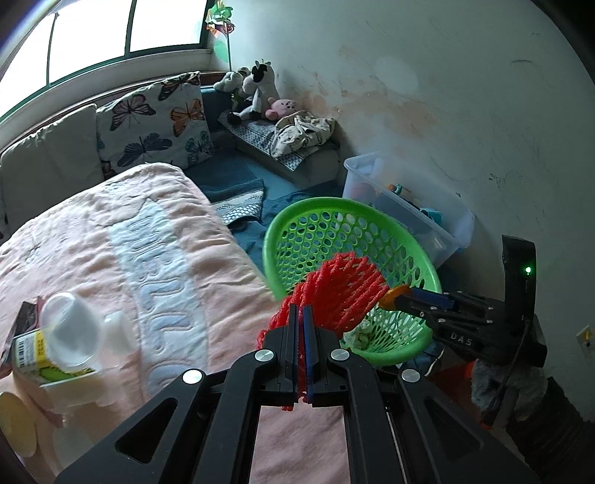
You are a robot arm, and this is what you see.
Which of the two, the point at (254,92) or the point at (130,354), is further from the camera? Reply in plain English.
The point at (254,92) lies farther out.
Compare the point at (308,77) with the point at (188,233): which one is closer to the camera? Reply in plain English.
Pretty sure it's the point at (188,233).
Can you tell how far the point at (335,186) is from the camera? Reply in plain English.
It's about 40.0 inches away.
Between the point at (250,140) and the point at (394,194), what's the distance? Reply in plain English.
It's about 30.7 inches.
